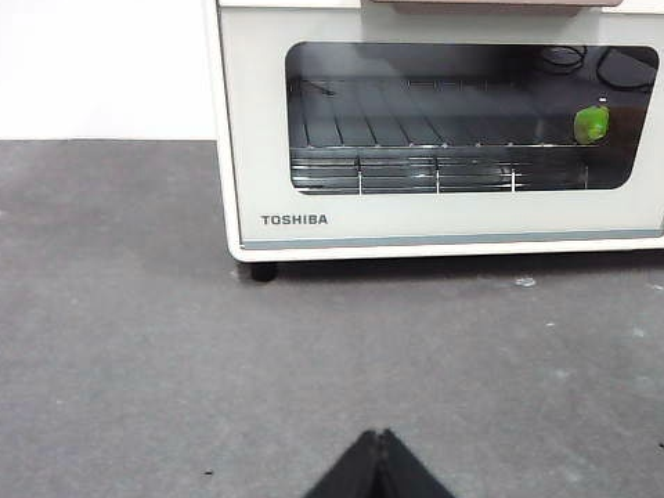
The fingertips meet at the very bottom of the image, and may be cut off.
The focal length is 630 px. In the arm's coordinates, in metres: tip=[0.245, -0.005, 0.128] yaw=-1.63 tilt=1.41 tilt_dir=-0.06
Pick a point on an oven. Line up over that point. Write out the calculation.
Oven: pixel (457, 163)
Spot straight below the gripper: below the picture
Offset right in the picture: about 0.050 m
Offset up in the picture: about 0.305 m
Picture right, in the arm's axes = (cos(yaw), sin(yaw)) = (cos(-1.63), sin(-1.63)) = (-0.059, -0.998)
Picture up, in the arm's axes = (-sin(yaw), cos(yaw)) = (0.998, -0.059)
Move = offset right * picture right + offset up * picture up = 0.050 * (-0.059, -0.998) + 0.305 * (0.998, -0.059) = (0.301, -0.068) m
Goal = tip + move = (0.245, -0.005) + (0.301, -0.068) = (0.546, -0.073) m
Distance to move = sqrt(0.301^2 + (-0.068)^2) = 0.309 m
Lined up to begin with (within 0.02 m)? 0.309 >= 0.02, so no
